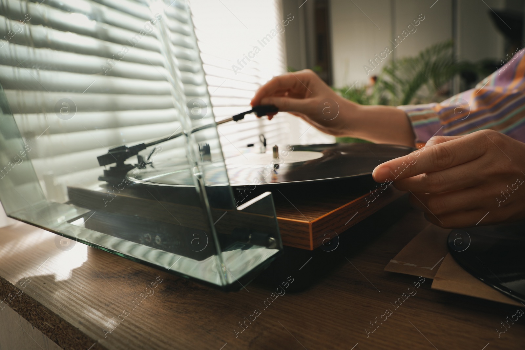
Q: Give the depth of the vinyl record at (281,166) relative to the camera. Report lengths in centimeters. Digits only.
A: 45.7
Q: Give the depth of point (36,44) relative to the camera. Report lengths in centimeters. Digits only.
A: 31.6
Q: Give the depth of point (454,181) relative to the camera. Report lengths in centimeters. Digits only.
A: 33.1
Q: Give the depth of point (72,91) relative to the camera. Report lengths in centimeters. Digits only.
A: 29.6
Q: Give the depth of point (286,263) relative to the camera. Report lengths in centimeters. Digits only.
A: 30.7
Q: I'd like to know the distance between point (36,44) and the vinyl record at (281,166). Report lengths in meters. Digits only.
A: 0.273
